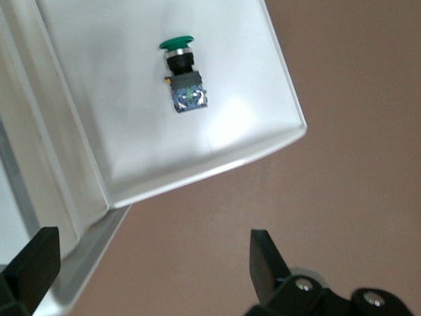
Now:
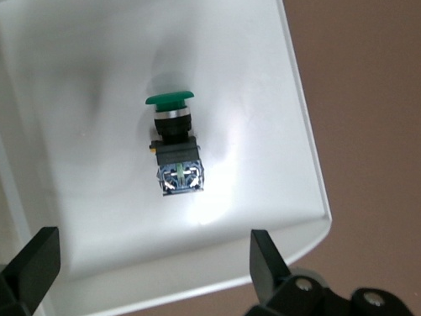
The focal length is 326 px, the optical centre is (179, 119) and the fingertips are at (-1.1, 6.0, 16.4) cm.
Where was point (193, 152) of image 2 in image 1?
[197, 78]
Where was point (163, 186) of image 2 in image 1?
[177, 106]
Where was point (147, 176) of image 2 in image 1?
[164, 104]
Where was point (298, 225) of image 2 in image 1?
[282, 132]
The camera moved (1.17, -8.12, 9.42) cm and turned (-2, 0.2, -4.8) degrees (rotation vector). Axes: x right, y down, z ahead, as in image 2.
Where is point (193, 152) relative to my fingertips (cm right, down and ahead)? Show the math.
Match in image 1: (197, 78)
Lens distortion: small
Corrected for the turn = (197, 78) rotated by (2, -0.2, 4.8) degrees = (200, 68)
Disparity in y = 68 - 152 = -84 px
Pixels from centre = 68 - 119 = -51 px
Depth = (focal length × move down - pixels from centre × move ahead) / disparity = (326 × (-8.12) - (-51) × 9.42) / (-84) = (-2647.12 - (-480.42)) / (-84) = -2166.7 / (-84) = 25.8 cm
Right of the camera = (x - centre x) × depth / focal length = (193 - 179) × 25.8 / 326 = 1.1 cm
Down from the camera = (y - centre y) × depth / focal length = (152 - 119) × 25.8 / 326 = 2.6 cm
From the fingertips = (right, down, depth) - fingertips = (1.1, 2.6, 25.8) - (-1.1, 6.0, 16.4) = (2.2, -3.4, 9.4) cm
Between the fingers? no
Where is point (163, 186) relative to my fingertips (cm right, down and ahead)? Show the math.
Match in image 1: (177, 106)
Lens distortion: small
Corrected for the turn = (177, 106) rotated by (2, -0.2, 4.8) degrees = (177, 94)
Disparity in y = 94 - 186 = -92 px
Pixels from centre = 94 - 119 = -25 px
Depth = (focal length × move down - pixels from centre × move ahead) / disparity = (326 × (-8.12) - (-25) × 9.42) / (-92) = (-2647.12 - (-235.5)) / (-92) = -2411.62 / (-92) = 26.2 cm
Right of the camera = (x - centre x) × depth / focal length = (163 - 179) × 26.2 / 326 = -1.3 cm
Down from the camera = (y - centre y) × depth / focal length = (186 - 119) × 26.2 / 326 = 5.4 cm
From the fingertips = (right, down, depth) - fingertips = (-1.3, 5.4, 26.2) - (-1.1, 6.0, 16.4) = (-0.2, -0.6, 9.8) cm
Between the fingers? no
